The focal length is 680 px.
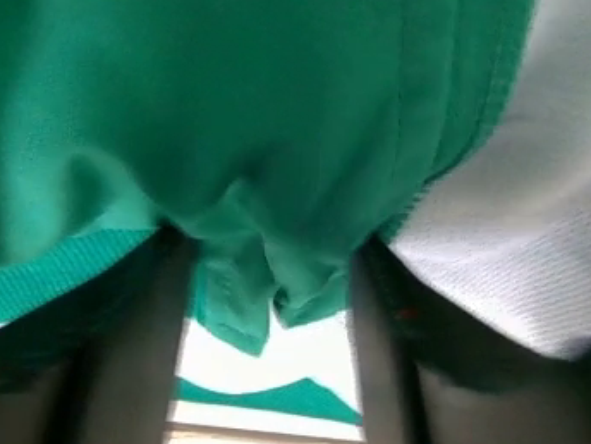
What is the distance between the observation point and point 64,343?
82 mm

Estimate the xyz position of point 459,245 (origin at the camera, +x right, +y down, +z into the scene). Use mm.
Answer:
(35, 5, 145)

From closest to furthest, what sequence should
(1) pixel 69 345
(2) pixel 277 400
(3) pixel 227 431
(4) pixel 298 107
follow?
(1) pixel 69 345, (4) pixel 298 107, (2) pixel 277 400, (3) pixel 227 431

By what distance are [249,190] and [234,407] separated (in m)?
0.172

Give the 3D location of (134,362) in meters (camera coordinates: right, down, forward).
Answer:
(-0.023, 0.020, 0.098)

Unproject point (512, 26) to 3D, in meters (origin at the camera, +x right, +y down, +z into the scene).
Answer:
(0.031, -0.028, 0.093)

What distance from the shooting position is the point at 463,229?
13.9 cm

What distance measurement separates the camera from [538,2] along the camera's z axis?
0.091 meters

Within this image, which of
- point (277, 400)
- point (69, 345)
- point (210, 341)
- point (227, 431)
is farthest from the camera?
point (227, 431)

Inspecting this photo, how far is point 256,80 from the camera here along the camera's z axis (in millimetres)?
99

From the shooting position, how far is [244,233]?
0.409 feet

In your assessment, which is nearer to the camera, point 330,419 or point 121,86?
point 121,86

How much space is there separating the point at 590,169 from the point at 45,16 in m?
0.095

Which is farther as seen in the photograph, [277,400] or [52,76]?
[277,400]

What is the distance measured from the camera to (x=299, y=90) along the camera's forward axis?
0.328 feet

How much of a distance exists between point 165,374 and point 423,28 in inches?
2.91

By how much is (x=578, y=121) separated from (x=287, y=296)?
0.067 metres

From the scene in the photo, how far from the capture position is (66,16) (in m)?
0.089

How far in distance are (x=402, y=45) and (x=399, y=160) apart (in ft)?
0.071

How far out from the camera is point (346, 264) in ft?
0.418

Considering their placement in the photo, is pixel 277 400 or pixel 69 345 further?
pixel 277 400

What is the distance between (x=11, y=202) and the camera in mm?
111
